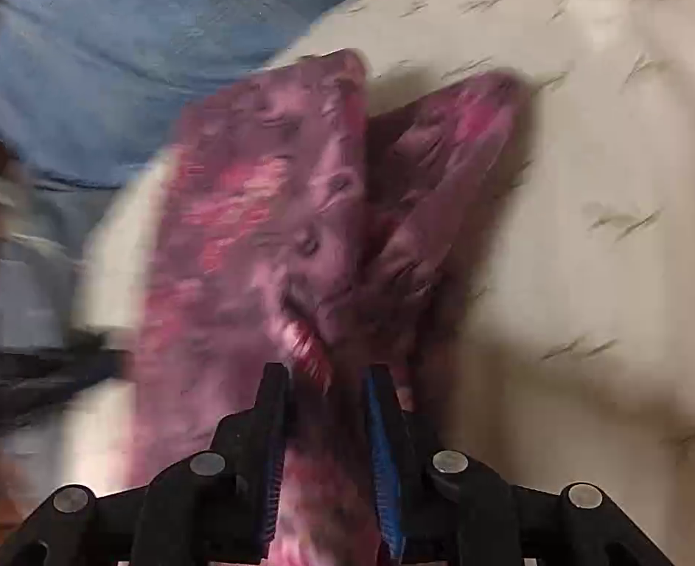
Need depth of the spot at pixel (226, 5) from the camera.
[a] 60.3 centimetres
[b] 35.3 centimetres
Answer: b
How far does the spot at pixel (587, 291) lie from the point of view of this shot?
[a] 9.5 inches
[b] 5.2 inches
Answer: b
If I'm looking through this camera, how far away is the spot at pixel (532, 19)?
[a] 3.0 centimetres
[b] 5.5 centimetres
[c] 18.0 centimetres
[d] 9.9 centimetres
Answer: c
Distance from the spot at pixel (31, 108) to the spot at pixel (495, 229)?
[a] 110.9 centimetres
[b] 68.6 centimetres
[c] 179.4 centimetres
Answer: b
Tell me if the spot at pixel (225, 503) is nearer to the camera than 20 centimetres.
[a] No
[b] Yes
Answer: b
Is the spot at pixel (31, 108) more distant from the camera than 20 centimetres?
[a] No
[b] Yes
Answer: b
